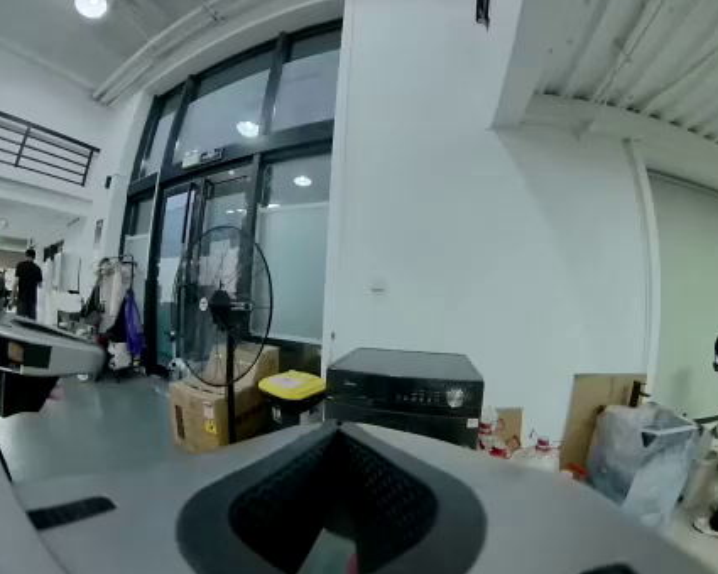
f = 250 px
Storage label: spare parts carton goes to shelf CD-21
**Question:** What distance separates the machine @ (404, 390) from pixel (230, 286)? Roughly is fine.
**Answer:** 7 feet

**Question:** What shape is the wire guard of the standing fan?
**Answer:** Round

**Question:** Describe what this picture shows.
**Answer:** A large indoor space with white walls and tall dark-framed windows, where a standing fan, cardboard boxes, a bin, a dark appliance and some bags sit near the wall, and a person stands far off on the left.

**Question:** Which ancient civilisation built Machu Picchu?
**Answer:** The Inca

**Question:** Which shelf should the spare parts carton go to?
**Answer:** Shelf CD-21

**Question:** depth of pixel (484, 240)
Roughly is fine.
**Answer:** 5 feet

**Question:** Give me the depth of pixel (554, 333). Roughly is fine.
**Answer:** 5 feet

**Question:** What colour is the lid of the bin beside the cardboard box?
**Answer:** The lid of the bin is yellow.

